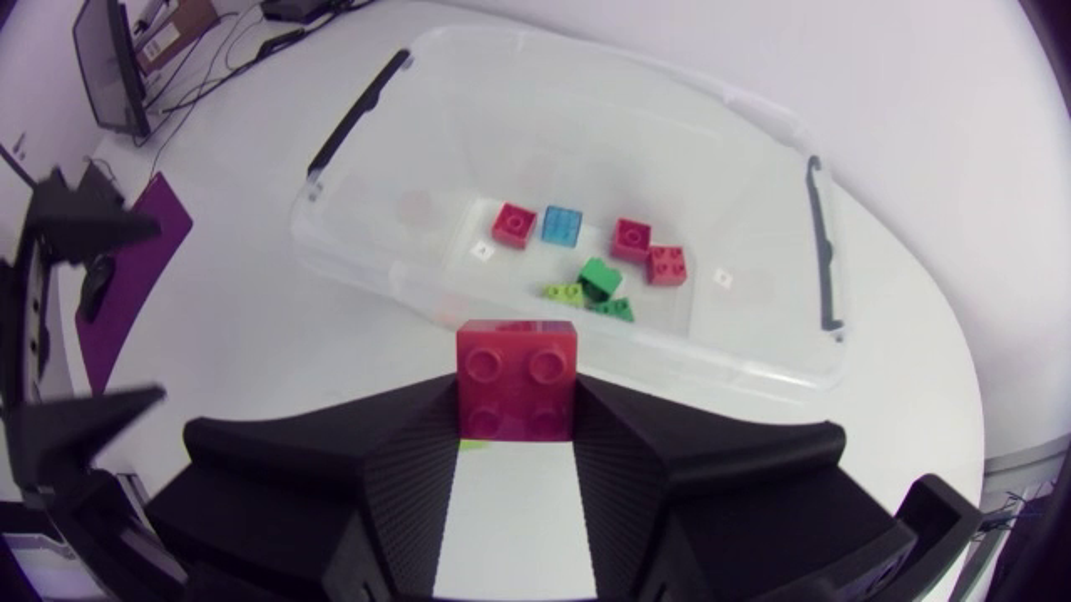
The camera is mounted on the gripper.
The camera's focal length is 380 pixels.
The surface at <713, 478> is two hundred sixty-four millimetres above the table.
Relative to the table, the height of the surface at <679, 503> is two hundred sixty-two millimetres.
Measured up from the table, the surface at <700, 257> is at zero millimetres.
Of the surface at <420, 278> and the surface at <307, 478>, the surface at <307, 478> is higher.
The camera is three hundred nine millimetres above the table.
